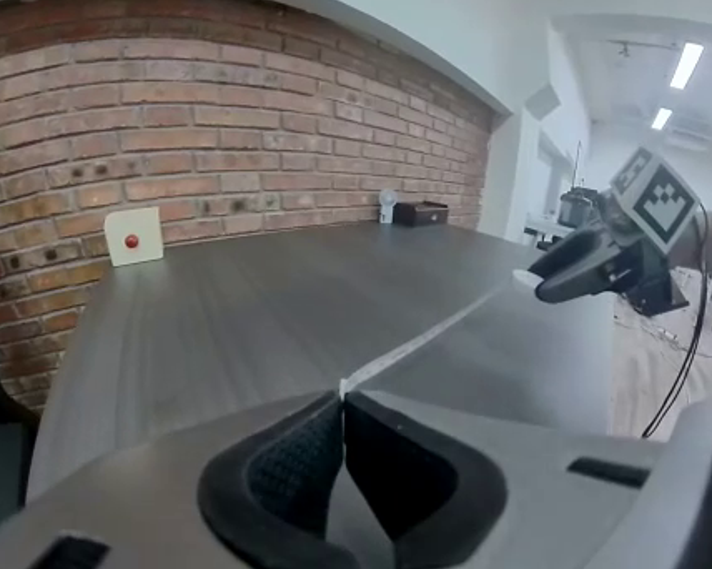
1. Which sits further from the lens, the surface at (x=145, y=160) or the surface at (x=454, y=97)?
The surface at (x=454, y=97)
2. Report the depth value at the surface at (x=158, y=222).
18.6 inches
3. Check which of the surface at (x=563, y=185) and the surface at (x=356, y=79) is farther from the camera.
The surface at (x=563, y=185)
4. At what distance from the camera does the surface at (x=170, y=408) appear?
6.8 inches
